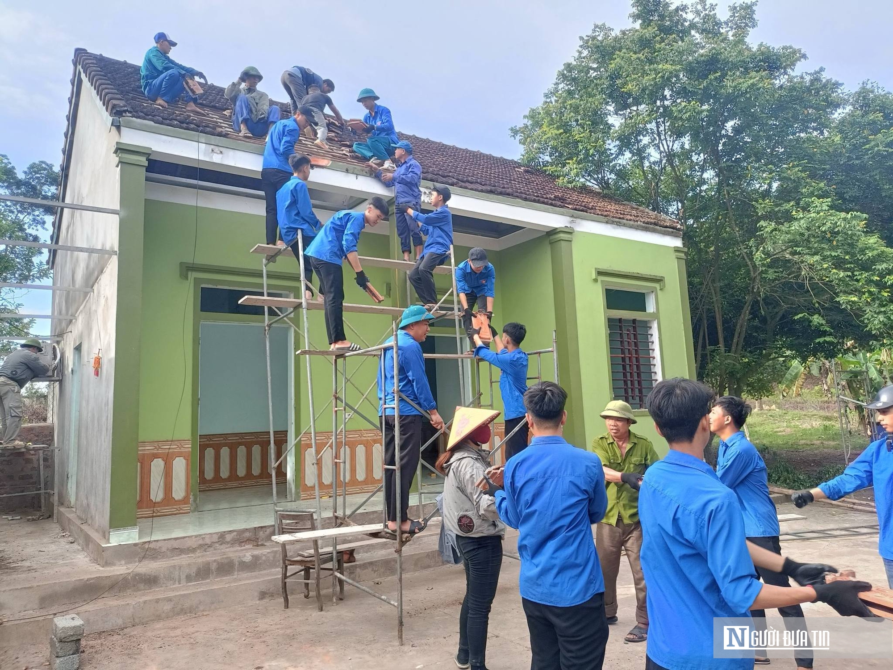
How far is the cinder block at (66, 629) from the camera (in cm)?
387.5
